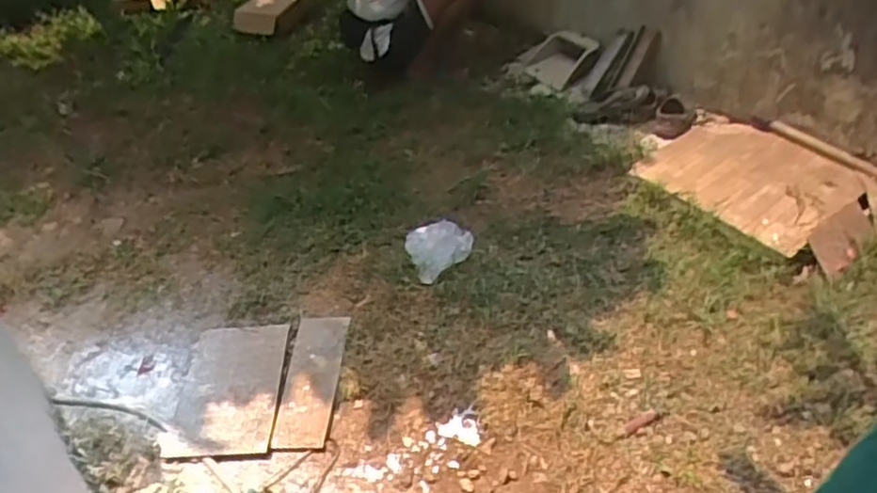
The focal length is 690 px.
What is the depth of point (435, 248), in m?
1.933
